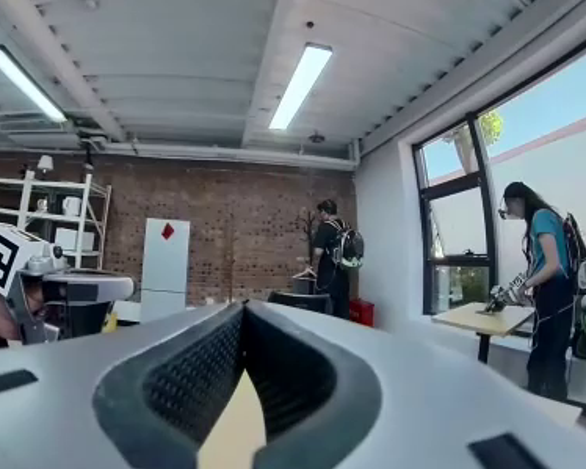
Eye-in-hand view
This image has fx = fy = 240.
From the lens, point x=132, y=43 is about 125 cm away.
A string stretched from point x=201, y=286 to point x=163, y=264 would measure 69 cm.
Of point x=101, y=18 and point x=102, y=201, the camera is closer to point x=101, y=18.
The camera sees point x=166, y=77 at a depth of 176 cm.
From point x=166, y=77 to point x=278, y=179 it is 197 cm.
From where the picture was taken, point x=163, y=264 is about 241 cm away.
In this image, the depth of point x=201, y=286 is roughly 297 cm.
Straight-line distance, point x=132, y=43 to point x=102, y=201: 211 cm.
